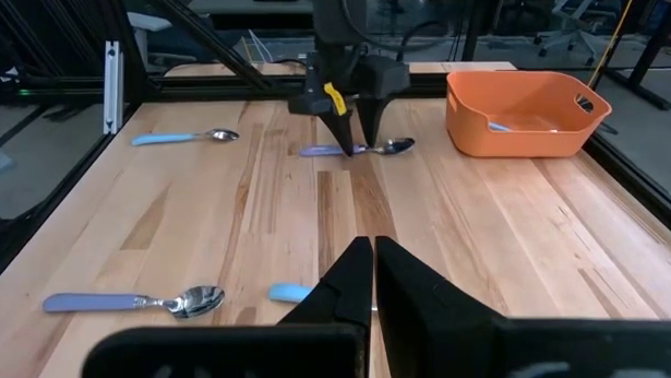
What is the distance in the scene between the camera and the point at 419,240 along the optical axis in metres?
0.388

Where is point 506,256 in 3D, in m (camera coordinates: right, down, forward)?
(0.182, 0.071, 0.371)

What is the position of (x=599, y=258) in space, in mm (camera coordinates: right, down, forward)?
(281, 74, 368)

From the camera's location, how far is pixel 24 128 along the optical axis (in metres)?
2.120

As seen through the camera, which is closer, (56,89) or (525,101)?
(525,101)

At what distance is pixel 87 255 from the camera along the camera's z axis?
1.214 feet

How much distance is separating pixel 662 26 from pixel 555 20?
0.924m

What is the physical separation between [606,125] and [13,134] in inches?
144.06

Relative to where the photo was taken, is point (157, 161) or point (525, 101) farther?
point (525, 101)

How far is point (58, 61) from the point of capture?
2.289m

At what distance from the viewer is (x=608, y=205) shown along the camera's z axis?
0.432 m

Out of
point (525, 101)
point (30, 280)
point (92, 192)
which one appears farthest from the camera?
point (525, 101)

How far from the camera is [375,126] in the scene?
508 millimetres

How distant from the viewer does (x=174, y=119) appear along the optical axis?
23.36 inches

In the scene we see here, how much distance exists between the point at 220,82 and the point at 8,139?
84.40 inches

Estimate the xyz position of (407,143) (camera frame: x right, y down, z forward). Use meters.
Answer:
(0.109, -0.068, 0.533)

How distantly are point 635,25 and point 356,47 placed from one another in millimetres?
4068

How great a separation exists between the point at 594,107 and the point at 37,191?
2.518ft

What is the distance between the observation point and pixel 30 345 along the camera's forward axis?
29.5cm

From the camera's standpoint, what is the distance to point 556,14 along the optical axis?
3.242m

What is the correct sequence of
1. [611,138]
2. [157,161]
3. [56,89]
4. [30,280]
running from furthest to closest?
[611,138], [56,89], [157,161], [30,280]

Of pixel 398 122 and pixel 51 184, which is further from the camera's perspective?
pixel 398 122

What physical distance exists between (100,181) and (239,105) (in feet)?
0.849
